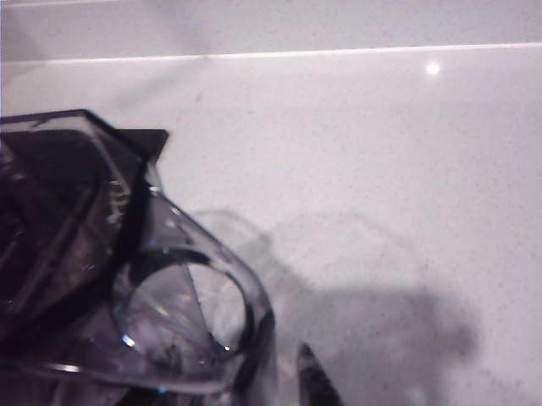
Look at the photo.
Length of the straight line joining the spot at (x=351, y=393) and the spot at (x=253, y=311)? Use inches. ~2.1 inches
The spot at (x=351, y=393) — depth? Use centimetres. ~14.7 centimetres
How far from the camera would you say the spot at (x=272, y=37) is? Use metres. ~0.322 metres
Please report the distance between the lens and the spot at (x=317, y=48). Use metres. ~0.325 metres
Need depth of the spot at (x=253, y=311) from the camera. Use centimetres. ~17.3 centimetres
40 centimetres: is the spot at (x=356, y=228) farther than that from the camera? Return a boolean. False
